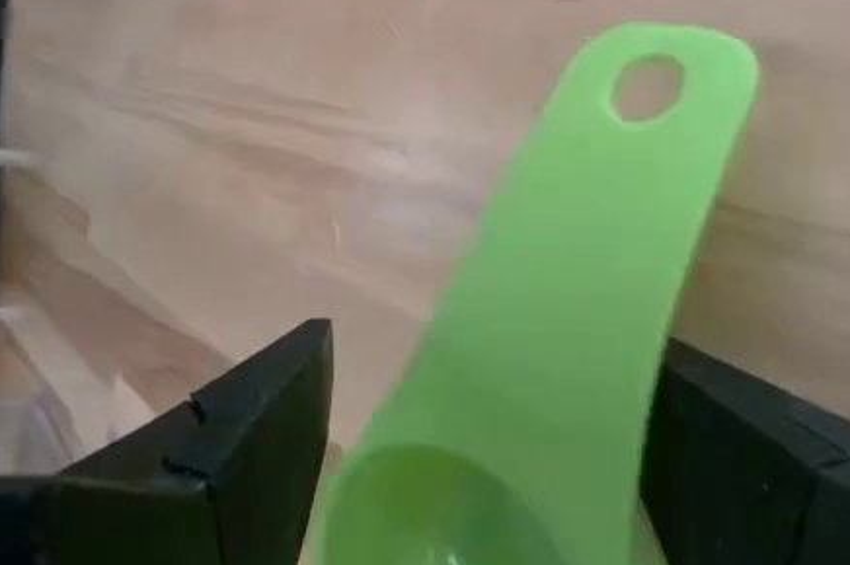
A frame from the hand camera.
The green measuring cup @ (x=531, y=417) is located 2 centimetres from the end effector's fingertips.
